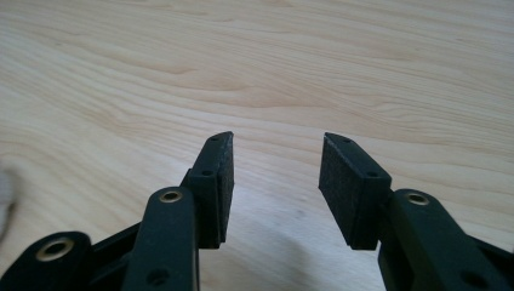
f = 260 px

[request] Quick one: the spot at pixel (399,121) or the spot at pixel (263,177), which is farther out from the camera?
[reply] spot at pixel (399,121)
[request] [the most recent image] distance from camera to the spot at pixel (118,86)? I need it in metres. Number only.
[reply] 0.203
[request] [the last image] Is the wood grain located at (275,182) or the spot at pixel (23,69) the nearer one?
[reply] wood grain located at (275,182)
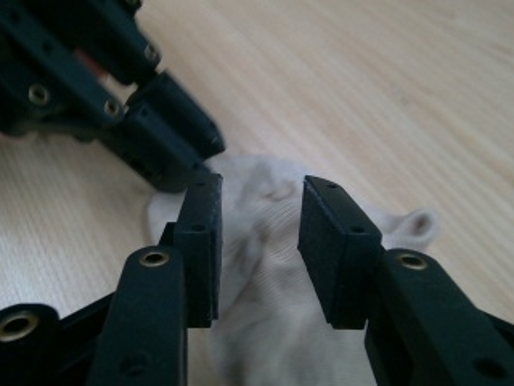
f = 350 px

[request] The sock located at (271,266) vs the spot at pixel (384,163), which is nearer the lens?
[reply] sock located at (271,266)
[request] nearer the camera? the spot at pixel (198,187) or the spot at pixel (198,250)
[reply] spot at pixel (198,250)
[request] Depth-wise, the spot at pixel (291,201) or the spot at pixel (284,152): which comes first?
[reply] spot at pixel (291,201)
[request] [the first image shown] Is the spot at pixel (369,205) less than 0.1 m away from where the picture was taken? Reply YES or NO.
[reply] YES.
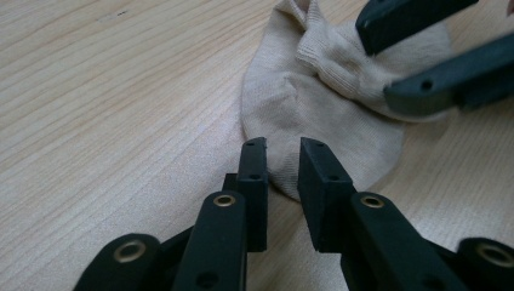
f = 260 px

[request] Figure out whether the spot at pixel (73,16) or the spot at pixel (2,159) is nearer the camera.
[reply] spot at pixel (2,159)
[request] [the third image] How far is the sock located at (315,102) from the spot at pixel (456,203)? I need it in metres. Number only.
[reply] 0.083
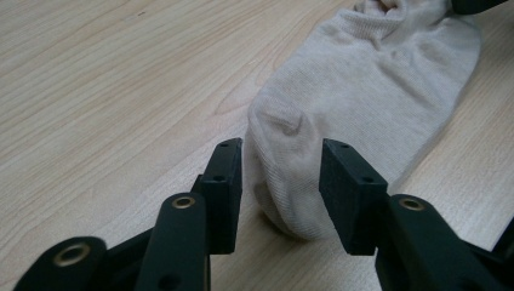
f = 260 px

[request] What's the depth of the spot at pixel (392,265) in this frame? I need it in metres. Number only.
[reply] 0.064
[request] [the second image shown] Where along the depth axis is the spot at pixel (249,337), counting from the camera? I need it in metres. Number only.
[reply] 0.121
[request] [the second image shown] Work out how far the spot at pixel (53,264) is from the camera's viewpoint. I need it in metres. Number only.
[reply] 0.126
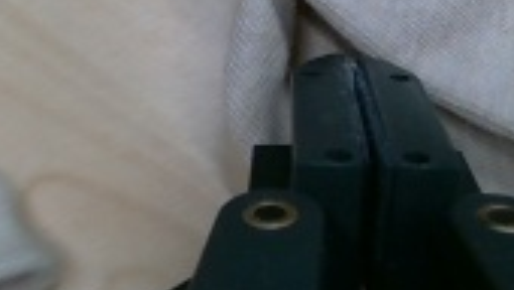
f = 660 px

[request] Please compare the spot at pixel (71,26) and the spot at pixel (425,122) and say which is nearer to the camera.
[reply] spot at pixel (425,122)
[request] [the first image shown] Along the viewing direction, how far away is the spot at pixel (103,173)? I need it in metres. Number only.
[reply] 0.151
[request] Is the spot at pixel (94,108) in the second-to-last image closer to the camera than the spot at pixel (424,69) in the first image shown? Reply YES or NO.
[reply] YES.
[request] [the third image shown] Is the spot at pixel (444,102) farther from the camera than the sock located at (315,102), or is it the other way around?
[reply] sock located at (315,102)
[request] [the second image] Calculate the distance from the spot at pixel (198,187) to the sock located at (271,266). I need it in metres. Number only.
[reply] 0.051
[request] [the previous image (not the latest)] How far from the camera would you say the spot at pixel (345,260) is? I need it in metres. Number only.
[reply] 0.118
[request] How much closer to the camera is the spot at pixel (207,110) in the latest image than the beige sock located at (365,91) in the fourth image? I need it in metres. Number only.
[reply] 0.031
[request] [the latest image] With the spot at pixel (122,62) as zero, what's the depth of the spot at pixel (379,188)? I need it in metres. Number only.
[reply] -0.046
